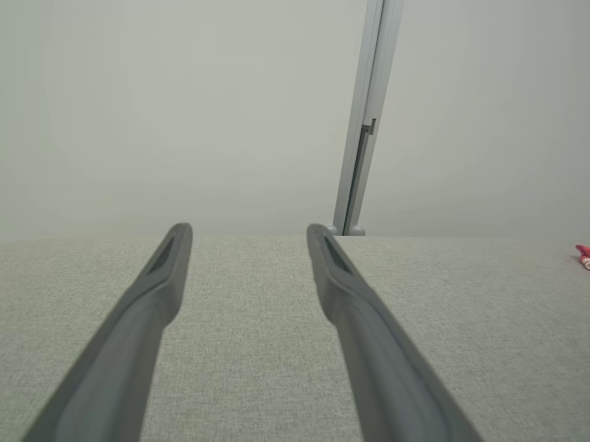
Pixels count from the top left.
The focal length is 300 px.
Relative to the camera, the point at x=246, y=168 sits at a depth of 0.699 meters.
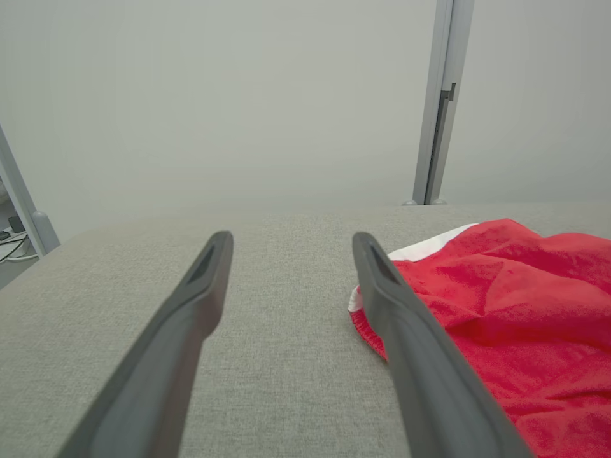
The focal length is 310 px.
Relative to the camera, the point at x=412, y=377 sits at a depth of 0.063 meters.
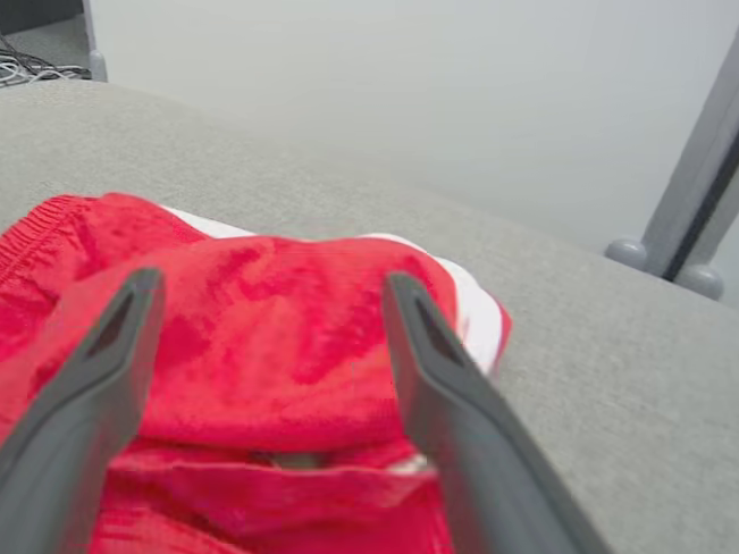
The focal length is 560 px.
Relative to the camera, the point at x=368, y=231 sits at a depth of 0.357 meters.
